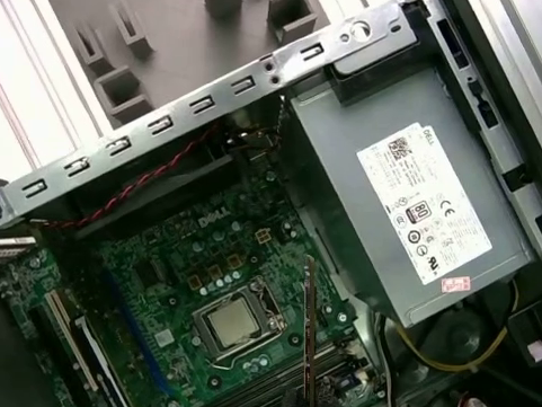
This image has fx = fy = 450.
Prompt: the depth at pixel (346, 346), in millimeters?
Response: That's 357 millimetres.

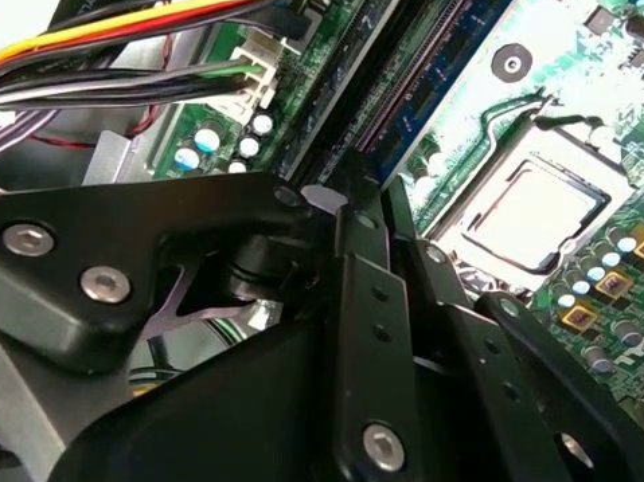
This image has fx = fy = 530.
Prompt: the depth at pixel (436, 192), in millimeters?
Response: That's 180 millimetres.

